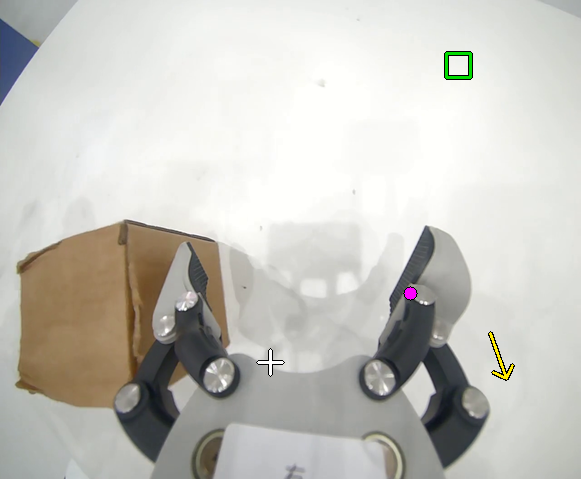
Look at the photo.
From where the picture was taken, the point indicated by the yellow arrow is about 5.0 in away.
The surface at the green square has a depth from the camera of 6.9 in.
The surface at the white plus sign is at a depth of 6.1 in.
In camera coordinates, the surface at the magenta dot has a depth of 3.0 in.
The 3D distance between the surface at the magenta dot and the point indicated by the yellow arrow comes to 5.0 in.
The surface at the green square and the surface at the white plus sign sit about 11.0 in from each other.
